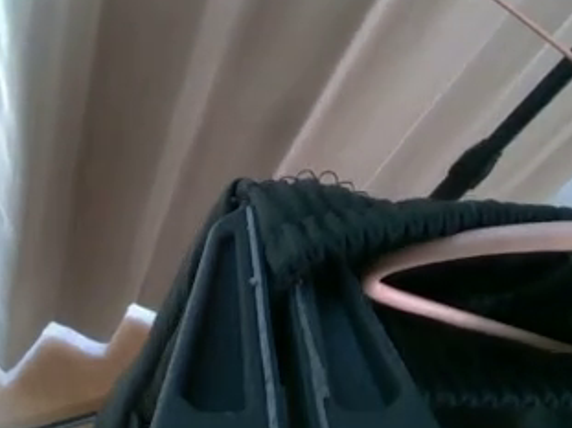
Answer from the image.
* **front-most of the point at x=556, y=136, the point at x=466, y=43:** point at x=466, y=43
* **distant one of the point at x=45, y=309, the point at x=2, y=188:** point at x=45, y=309
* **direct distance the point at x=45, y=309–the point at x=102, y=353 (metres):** 0.19
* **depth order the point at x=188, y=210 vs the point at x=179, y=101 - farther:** point at x=188, y=210
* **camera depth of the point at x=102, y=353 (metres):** 1.19
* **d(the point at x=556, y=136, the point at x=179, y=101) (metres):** 0.88
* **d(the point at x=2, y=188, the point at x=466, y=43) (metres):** 0.64
